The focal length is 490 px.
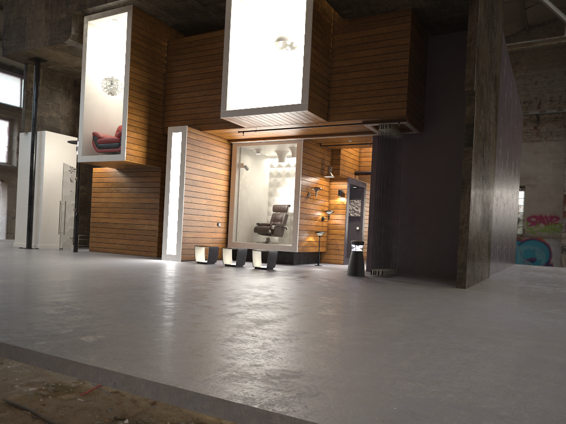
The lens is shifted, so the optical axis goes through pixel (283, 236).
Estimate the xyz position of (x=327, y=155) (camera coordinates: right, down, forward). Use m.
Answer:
(1.17, -2.12, 12.89)

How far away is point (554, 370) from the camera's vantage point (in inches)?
119

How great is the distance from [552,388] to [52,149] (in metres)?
13.7

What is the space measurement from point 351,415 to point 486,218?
8861mm

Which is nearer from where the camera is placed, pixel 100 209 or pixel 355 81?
pixel 355 81

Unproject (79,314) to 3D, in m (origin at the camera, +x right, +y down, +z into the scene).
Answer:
(-1.70, 0.65, 4.10)

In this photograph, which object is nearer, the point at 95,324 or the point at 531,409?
the point at 531,409

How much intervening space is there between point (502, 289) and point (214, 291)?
16.5 ft

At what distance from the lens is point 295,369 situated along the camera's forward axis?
2.76m

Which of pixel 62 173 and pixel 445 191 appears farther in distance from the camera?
pixel 62 173

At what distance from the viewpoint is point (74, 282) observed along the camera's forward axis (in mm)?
6213

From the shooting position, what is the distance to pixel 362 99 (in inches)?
376

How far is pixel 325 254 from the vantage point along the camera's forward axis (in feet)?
43.1

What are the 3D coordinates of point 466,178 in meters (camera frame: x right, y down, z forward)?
(3.01, -0.95, 8.04)

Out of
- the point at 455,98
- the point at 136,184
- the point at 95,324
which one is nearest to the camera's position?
the point at 95,324

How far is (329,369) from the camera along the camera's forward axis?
110 inches

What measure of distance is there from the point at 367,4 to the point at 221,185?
541 cm

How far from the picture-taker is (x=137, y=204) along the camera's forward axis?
12.4 metres

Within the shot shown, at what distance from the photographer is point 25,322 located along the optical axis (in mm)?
3676

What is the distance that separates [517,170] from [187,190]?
40.2 feet

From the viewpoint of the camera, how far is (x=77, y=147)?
493 inches

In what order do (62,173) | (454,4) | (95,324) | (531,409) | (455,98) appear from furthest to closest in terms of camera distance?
(62,173)
(455,98)
(454,4)
(95,324)
(531,409)

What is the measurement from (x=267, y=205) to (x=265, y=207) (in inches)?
6.3
